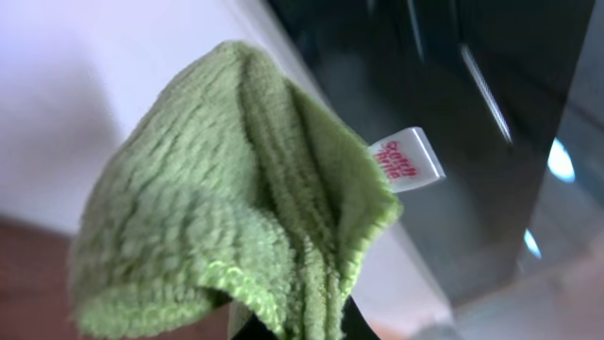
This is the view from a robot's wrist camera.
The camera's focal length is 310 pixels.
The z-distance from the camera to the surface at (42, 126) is 31 centimeters.
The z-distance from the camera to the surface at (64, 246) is 41 centimeters.
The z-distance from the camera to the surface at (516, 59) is 48 centimeters.
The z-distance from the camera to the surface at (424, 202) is 72 centimeters.
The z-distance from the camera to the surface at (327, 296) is 7 centimeters.
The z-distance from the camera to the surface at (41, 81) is 29 centimeters.
